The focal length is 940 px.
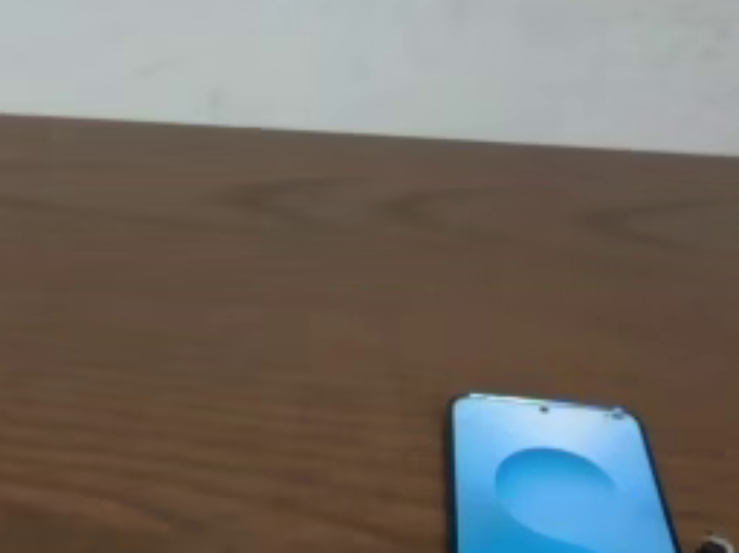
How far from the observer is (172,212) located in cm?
50.7

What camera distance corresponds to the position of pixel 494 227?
1.723ft

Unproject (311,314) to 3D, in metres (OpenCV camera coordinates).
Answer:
(-0.028, 0.017, 0.436)

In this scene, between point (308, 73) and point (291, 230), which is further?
point (308, 73)

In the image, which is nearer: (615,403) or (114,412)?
(114,412)

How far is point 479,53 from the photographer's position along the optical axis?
0.593 m

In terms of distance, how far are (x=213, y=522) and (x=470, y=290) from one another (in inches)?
7.64

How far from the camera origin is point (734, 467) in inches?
14.71

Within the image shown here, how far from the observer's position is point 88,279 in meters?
0.443

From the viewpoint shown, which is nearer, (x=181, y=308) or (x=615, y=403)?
(x=615, y=403)

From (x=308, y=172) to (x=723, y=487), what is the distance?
297 millimetres

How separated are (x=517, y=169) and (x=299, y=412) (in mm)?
274

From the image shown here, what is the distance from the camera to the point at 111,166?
550 millimetres

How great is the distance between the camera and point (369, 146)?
60.5 centimetres

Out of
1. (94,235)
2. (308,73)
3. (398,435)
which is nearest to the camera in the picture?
(398,435)

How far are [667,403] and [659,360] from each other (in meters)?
0.031

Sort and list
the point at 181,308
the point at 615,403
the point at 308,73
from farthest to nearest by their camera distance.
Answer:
1. the point at 308,73
2. the point at 181,308
3. the point at 615,403

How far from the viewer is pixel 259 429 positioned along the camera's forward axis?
0.363m

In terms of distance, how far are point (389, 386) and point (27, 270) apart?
18.8 cm

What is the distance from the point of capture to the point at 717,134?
629 millimetres

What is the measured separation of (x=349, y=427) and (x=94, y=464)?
3.89 inches

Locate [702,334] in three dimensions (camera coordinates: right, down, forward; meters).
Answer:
(0.152, 0.027, 0.452)

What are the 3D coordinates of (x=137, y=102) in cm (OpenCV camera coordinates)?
(-15.1, -11.2, 59.7)
